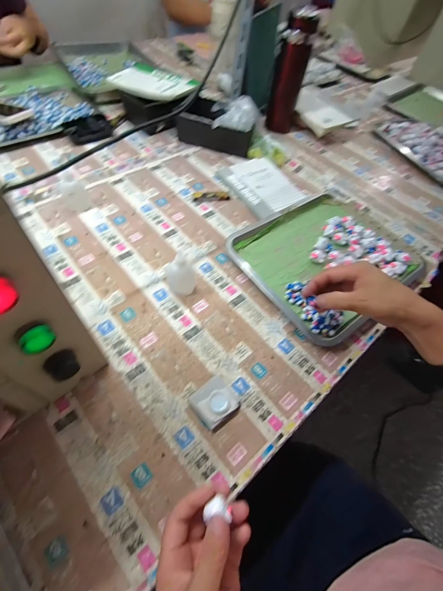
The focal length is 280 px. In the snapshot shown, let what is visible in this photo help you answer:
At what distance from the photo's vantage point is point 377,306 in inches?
13.26

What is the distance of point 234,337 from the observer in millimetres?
426

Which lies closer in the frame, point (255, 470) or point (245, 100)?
point (255, 470)

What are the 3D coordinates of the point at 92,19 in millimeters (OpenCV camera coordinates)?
(-785, -1679, 1699)

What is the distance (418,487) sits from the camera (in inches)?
36.41

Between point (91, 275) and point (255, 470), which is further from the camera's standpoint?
point (91, 275)

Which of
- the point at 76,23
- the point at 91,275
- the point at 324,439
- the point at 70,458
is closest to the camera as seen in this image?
the point at 70,458

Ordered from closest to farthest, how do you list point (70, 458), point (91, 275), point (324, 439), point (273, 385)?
1. point (70, 458)
2. point (273, 385)
3. point (91, 275)
4. point (324, 439)

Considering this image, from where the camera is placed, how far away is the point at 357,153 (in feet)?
2.31

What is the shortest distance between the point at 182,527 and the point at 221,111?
767 mm

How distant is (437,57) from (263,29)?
0.78 metres

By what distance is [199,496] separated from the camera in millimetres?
263

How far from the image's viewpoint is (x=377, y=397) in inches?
36.74

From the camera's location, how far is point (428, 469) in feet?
3.14

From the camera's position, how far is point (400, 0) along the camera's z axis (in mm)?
903

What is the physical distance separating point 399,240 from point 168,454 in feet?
1.77

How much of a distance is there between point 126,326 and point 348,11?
144.9 cm

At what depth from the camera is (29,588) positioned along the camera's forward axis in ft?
0.83

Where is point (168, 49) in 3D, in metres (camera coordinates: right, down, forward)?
(-0.191, -0.883, 1.005)

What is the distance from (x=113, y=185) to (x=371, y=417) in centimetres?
104.4

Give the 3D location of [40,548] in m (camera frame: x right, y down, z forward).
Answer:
(-0.177, 0.248, 0.275)

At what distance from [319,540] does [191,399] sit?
286 millimetres

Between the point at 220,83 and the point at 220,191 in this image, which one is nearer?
the point at 220,191
